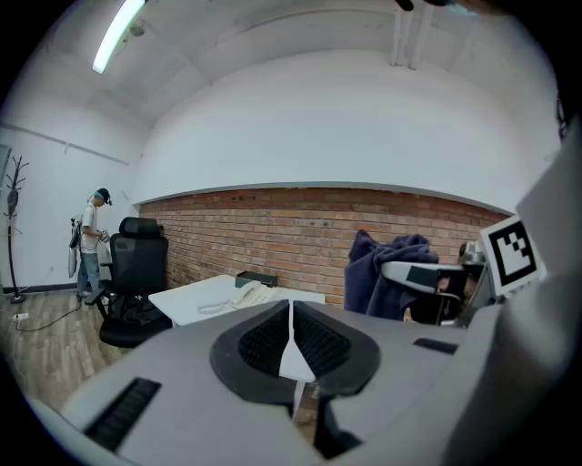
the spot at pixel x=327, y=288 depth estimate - 83 cm
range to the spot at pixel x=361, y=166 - 68 cm
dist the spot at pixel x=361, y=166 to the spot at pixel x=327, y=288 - 76 cm
